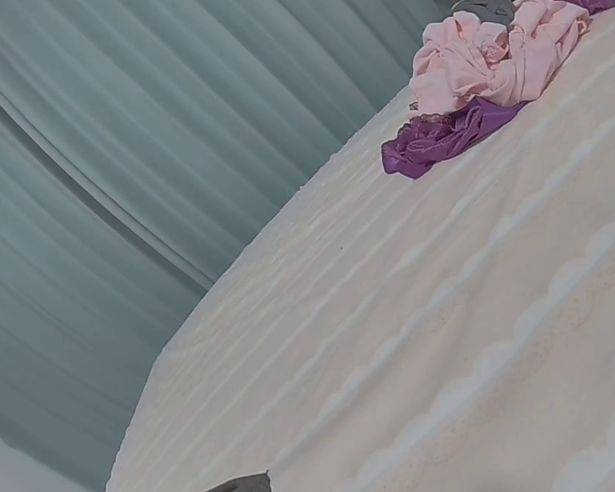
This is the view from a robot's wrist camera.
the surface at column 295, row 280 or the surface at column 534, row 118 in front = the surface at column 534, row 118
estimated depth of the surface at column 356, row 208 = 57cm
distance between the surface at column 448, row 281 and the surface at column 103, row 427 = 230cm
